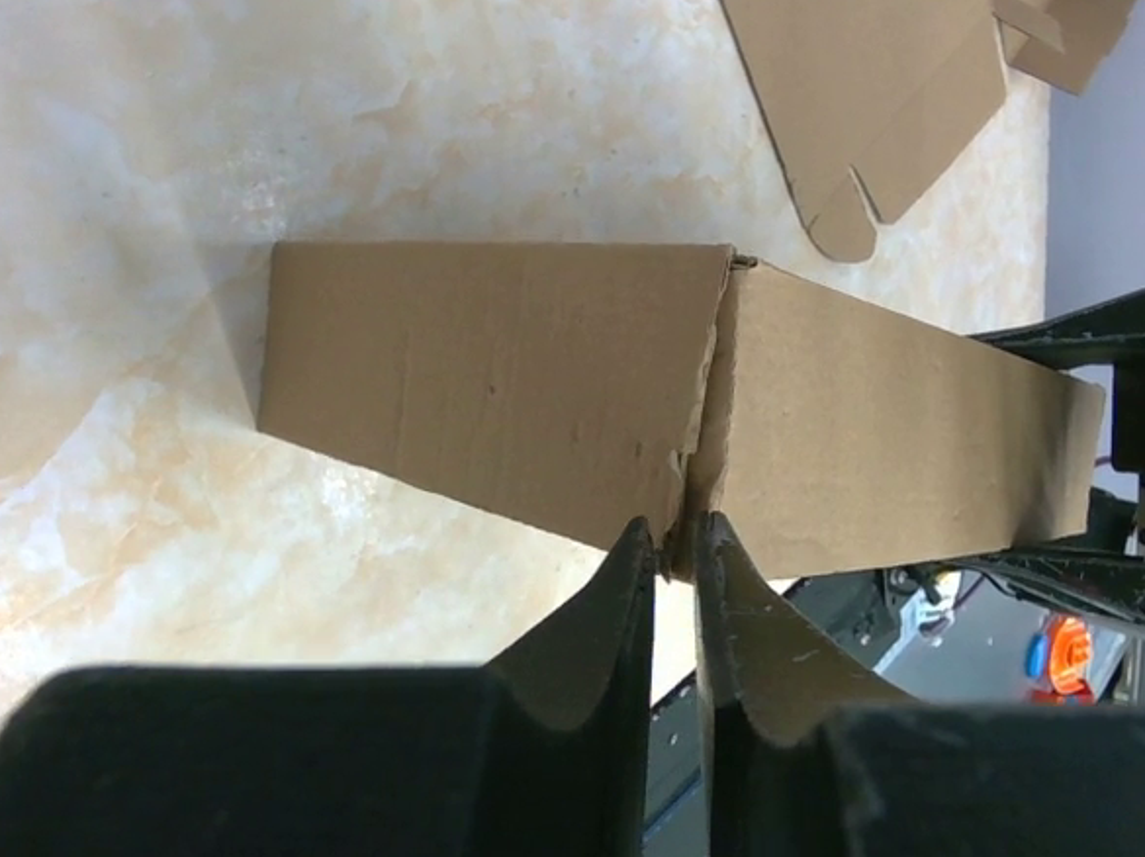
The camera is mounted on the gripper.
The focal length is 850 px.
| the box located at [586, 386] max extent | 29.7 centimeters |
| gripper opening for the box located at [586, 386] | 5.7 centimeters |
